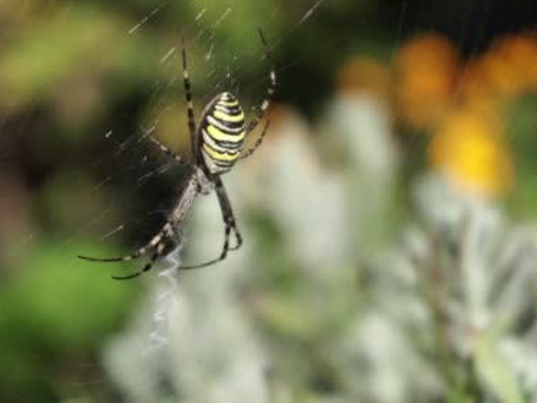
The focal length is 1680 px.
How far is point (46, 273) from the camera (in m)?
0.328
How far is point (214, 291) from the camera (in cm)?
20.8
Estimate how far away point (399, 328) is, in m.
0.193
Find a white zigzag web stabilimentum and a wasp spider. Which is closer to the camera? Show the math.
White zigzag web stabilimentum: pixel (163, 302), depth ≈ 22.0 cm
Wasp spider: pixel (207, 166), depth ≈ 25.2 cm
Depths: 22.0 < 25.2
Closer: white zigzag web stabilimentum
